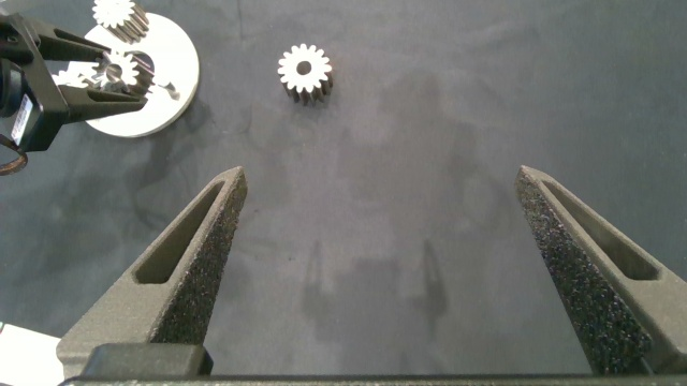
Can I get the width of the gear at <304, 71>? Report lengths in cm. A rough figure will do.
5 cm.
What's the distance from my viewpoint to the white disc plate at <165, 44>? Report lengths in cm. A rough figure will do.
37 cm.
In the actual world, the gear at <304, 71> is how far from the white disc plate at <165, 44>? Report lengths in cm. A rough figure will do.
16 cm.
